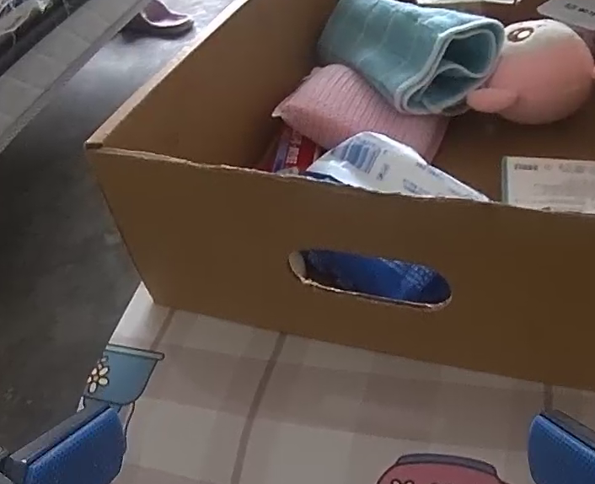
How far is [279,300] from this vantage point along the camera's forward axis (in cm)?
31.1

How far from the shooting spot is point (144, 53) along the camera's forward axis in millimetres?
1464

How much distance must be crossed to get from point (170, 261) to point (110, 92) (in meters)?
1.134

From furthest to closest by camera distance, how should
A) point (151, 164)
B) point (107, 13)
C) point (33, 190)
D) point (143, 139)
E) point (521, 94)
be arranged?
1. point (33, 190)
2. point (107, 13)
3. point (521, 94)
4. point (143, 139)
5. point (151, 164)

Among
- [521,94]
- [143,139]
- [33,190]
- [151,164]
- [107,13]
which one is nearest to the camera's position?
[151,164]

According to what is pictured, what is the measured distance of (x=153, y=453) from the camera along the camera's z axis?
0.964 feet

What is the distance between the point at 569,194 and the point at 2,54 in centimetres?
65.3

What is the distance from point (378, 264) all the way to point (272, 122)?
0.182 metres

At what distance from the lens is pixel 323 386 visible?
0.304m

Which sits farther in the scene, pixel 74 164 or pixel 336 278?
pixel 74 164

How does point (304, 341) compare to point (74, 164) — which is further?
point (74, 164)

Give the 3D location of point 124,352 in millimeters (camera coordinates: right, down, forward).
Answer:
(-96, 60, 337)

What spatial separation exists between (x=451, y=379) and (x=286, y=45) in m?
0.281

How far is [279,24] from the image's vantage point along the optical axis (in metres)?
0.443

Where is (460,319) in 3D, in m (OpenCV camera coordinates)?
(0.072, 0.034, 0.271)

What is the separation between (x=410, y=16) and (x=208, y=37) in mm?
144

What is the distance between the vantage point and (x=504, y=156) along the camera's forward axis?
379mm

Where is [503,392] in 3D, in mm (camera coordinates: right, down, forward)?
(97, 71, 283)

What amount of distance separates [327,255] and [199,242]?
68 millimetres

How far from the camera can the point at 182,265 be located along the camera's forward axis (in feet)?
1.058

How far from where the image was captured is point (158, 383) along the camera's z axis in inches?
12.57

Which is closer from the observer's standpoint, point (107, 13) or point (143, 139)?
point (143, 139)

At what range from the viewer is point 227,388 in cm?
31.1
